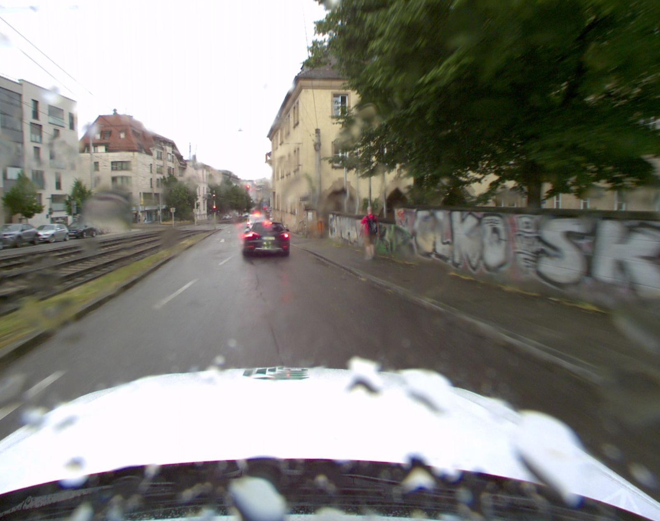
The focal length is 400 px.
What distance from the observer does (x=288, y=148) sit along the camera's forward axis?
38431 mm

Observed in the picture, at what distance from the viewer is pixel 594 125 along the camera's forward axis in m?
8.34

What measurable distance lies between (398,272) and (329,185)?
20657mm

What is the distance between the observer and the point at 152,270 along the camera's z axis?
10861 millimetres

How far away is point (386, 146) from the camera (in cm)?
1529

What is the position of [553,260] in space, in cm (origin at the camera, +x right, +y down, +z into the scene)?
(364, -5, 732)

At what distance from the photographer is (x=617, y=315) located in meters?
6.29

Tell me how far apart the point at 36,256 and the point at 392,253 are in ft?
50.3

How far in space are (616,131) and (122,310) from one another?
9.08 metres

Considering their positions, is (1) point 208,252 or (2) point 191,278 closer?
(2) point 191,278

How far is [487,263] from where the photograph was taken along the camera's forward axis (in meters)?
9.04

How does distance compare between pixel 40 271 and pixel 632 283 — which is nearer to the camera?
pixel 632 283

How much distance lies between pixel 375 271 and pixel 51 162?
5238cm

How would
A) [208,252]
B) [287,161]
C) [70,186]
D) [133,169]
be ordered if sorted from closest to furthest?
1. [208,252]
2. [287,161]
3. [70,186]
4. [133,169]

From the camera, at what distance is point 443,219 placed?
1043 cm

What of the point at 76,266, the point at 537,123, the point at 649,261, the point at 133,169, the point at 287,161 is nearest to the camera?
the point at 649,261

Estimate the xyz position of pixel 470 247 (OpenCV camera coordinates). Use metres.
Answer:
(3.09, -0.35, 9.59)

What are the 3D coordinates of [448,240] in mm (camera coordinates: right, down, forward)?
(2863, -547, 10530)

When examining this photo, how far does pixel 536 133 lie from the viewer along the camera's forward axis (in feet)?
25.6

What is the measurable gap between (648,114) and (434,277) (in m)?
5.03

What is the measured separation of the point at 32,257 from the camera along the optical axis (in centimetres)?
1565

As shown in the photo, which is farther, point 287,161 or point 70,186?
point 70,186

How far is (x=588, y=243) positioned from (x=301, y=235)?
1078 inches
